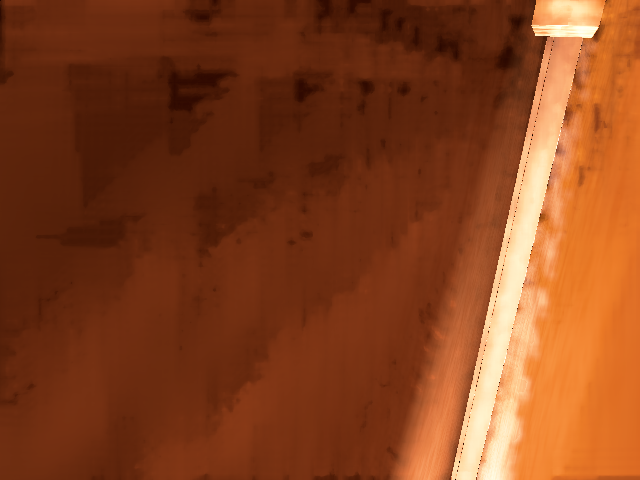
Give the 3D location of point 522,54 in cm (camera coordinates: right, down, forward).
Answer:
(32.4, -29.7, 73.0)

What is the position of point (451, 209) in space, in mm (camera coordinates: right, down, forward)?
(116, -27, 403)

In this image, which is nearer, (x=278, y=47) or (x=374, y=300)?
(x=278, y=47)

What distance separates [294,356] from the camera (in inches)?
6.14

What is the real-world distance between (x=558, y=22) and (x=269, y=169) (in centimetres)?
82.4

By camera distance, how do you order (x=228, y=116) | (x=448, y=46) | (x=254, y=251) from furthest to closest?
(x=448, y=46) → (x=254, y=251) → (x=228, y=116)

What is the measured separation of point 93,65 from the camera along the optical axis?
6.7 centimetres

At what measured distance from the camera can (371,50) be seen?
0.527 ft

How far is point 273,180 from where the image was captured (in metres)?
0.12

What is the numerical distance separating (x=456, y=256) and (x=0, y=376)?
485 mm

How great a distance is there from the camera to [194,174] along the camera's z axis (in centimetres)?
9.1

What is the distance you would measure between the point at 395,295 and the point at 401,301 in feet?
0.07

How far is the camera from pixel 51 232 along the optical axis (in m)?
0.07

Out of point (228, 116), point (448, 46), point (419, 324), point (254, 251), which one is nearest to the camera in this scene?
point (228, 116)

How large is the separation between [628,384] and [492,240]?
974 millimetres

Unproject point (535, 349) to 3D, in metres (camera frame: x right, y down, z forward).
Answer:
(0.239, 0.121, 0.505)

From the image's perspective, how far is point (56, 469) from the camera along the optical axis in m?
0.08

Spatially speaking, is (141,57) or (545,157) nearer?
(141,57)

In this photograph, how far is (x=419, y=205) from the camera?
28.3 centimetres

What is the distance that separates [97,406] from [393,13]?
162 mm

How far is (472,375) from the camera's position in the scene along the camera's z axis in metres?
1.75

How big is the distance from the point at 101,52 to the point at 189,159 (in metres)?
0.03

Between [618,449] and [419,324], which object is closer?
[618,449]
